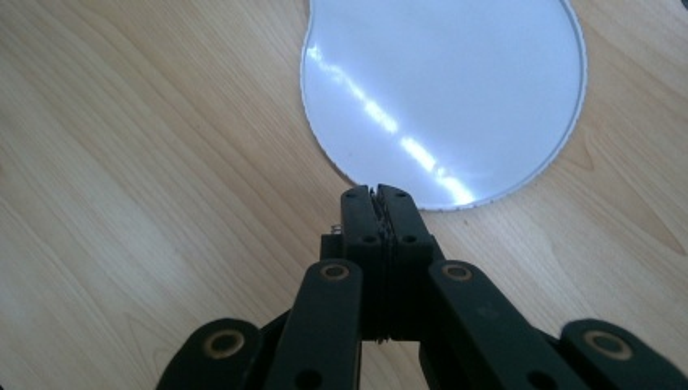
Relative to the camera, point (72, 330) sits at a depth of 24 centimetres.
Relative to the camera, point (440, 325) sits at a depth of 7 centimetres.
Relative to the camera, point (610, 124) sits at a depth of 21 centimetres.
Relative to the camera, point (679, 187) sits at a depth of 21 centimetres.
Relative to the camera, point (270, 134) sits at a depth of 23 centimetres.
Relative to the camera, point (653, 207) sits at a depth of 21 centimetres.
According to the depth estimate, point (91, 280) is 24 centimetres from the camera.
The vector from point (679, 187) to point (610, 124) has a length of 5 centimetres.
